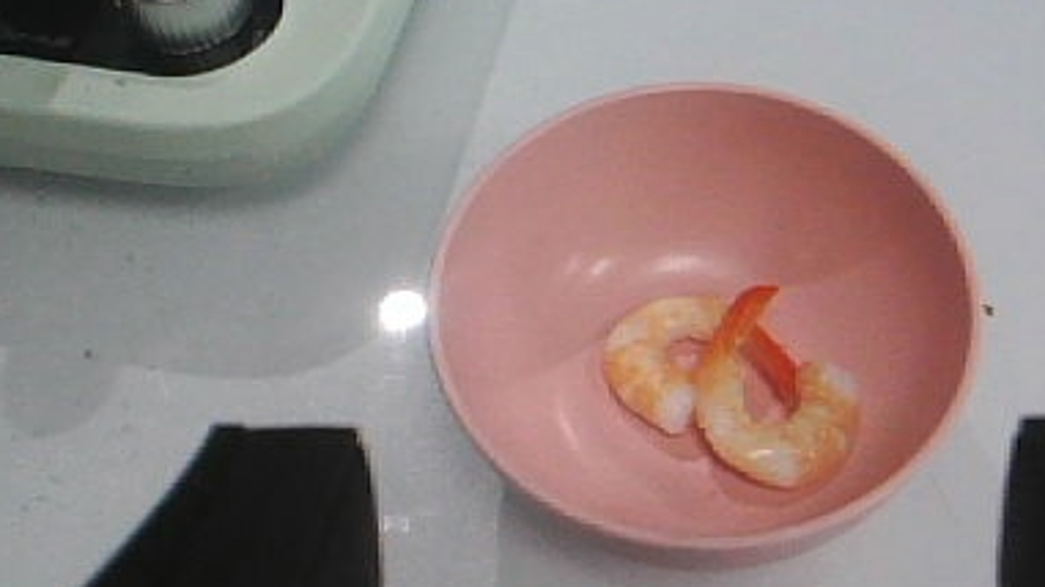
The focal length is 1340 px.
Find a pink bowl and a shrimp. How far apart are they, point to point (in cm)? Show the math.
Pink bowl: pixel (665, 187), depth ≈ 37.5 cm
Shrimp: pixel (799, 448), depth ≈ 34.5 cm
Offset across the image ≈ 7.5 cm
Depth offset = 37.5 - 34.5 = 3.0 cm
Distance = √(offset across the image² + depth offset²) = √(7.5² + 3.0²) = 8.1 cm
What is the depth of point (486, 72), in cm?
44.9
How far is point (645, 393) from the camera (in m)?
0.36
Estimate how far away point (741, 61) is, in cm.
45.2
